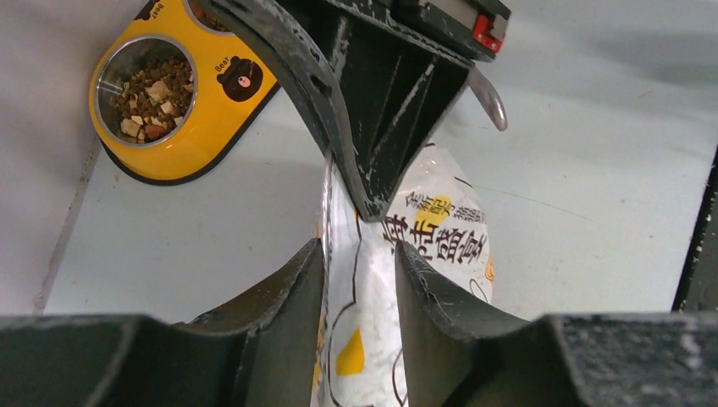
> the depth at pixel 227,313? Roughly is fine. Use a full sentence.
The distance between the lens and pixel 227,313 is 76 mm.
> I want to know how far pixel 485,259 is from the camera. Roughly is fine. Use a full sentence.
Pixel 485,259 has a depth from the camera of 261 mm.
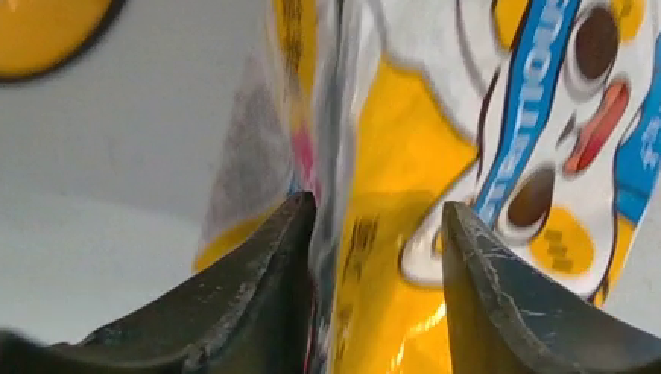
> the depth at pixel 134,32? Roughly is fine. Use a full sentence.
The distance between the lens and pixel 134,32 is 423 mm.
> I want to know how far pixel 482,304 is from the camera. Roughly is fine. Use a full sentence.
Pixel 482,304 has a depth from the camera of 89 mm.
